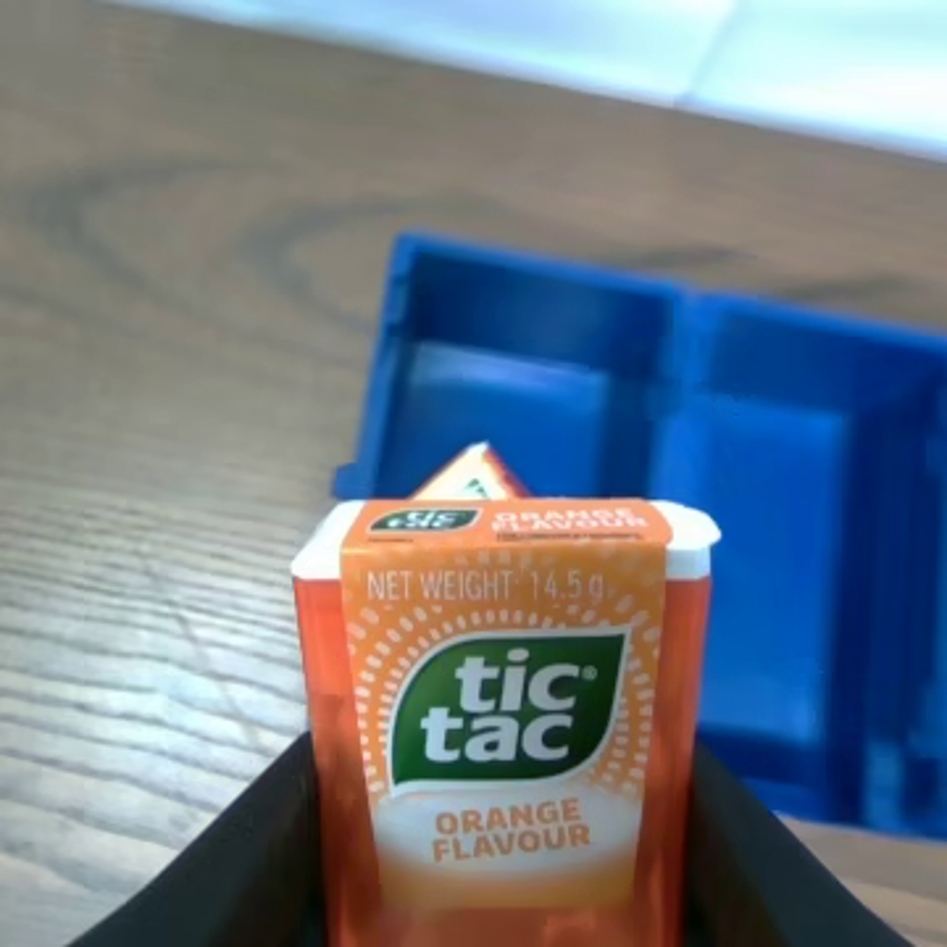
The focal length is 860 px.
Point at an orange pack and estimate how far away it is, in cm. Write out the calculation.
Location: (501, 614)
Edges: (311, 723), (693, 723)
Size in the image = 693 − 311 = 382 px
Actual size ≈ 3.3 cm
Depth = focal length × actual size ÷ size in the image = 860 × 3.3 ÷ 382 = 7.4 cm
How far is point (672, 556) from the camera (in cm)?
6.8
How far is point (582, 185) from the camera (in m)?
0.37
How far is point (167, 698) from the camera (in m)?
0.32
